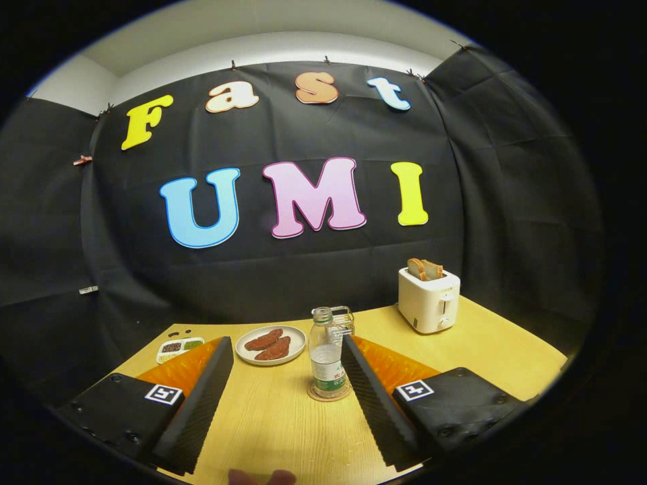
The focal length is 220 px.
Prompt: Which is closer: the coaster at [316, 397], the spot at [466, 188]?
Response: the coaster at [316, 397]

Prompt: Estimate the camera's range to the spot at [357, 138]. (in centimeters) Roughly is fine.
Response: 79 cm

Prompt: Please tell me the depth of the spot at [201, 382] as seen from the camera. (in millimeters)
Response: 71 mm

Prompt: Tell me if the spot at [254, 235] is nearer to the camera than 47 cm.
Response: no

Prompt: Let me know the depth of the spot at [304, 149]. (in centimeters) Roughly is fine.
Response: 74 cm

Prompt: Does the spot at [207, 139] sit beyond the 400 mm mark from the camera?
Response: yes

